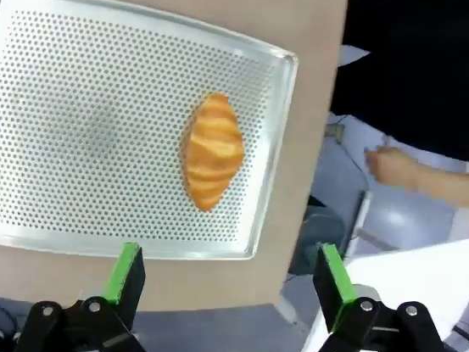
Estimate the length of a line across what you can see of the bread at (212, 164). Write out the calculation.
True size: about 14.0 cm
Edges: (212, 93), (212, 209)
Size in pixels = 209 - 93 = 116 px
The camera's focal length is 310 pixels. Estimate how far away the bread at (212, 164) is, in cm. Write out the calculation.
Distance = focal length * true size / size in pixels = 310 * 14.0 / 116 = 37.4 cm
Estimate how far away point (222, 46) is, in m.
0.370
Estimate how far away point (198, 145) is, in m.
0.347
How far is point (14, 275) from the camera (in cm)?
32.3
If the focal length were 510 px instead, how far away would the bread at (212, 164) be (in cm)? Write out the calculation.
Distance = focal length * true size / size in pixels = 510 * 14.0 / 116 = 61.6 cm
